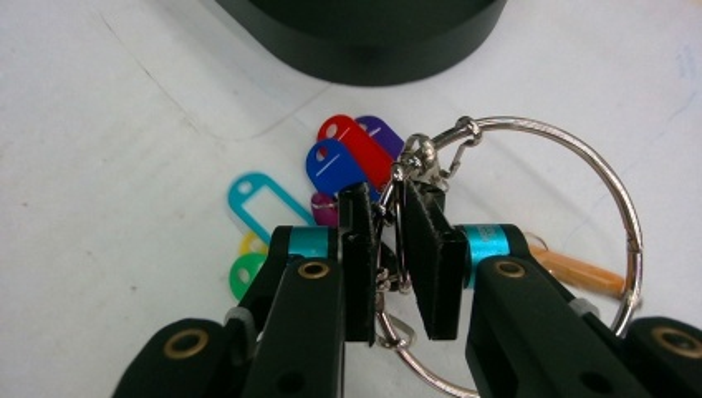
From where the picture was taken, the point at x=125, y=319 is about 0.147m away.
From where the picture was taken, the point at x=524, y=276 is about 0.069m away.
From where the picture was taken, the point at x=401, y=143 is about 0.154m away.
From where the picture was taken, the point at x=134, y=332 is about 0.145m away.
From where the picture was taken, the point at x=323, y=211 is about 0.141m away.
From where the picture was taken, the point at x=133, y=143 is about 0.173m away.
